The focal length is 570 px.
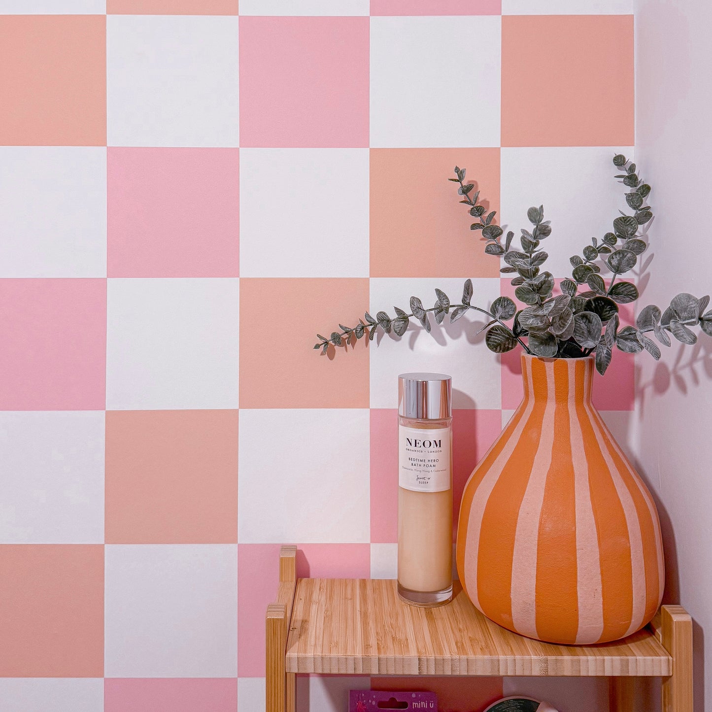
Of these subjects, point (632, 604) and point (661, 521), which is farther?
point (661, 521)

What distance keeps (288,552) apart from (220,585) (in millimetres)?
116

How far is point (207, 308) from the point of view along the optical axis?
2.60 feet

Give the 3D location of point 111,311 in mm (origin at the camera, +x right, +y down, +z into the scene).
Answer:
(-343, -63, 791)

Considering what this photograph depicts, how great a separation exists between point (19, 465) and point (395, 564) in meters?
0.55

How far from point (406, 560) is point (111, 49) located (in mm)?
792

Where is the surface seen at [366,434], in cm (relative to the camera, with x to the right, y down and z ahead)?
(2, 11, 80)

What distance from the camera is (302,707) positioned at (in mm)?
809

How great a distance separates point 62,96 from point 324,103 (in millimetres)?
363

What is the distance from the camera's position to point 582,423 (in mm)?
631

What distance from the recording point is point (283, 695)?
616 mm

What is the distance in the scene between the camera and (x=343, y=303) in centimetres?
79

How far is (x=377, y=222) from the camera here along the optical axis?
0.79 m

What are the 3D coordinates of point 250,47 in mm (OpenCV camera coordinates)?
(-146, -426, 780)

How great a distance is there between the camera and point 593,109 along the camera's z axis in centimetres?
78

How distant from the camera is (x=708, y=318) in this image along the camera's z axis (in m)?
0.54

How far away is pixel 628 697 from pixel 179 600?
62 cm

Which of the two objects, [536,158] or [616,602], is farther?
[536,158]

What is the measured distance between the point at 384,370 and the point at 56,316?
18.3 inches

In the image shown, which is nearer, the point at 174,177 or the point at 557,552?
the point at 557,552

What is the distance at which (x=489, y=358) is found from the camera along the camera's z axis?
79 centimetres
